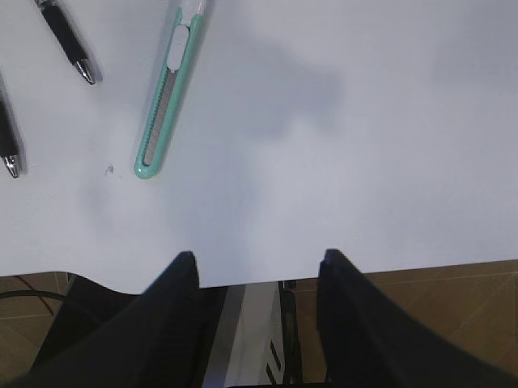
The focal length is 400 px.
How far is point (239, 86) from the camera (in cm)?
27.1
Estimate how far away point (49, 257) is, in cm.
30.3
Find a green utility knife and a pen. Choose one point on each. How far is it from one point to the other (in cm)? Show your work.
Green utility knife: pixel (188, 20), depth ≈ 25.5 cm
Pen: pixel (54, 18), depth ≈ 26.1 cm
Difference across the image ≈ 8.8 cm
Depth difference = 26.1 − 25.5 = 0.6 cm
Total distance = √(difference across the image² + depth difference²) = √(8.8² + 0.6²) = 8.8 cm
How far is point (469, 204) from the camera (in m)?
0.275
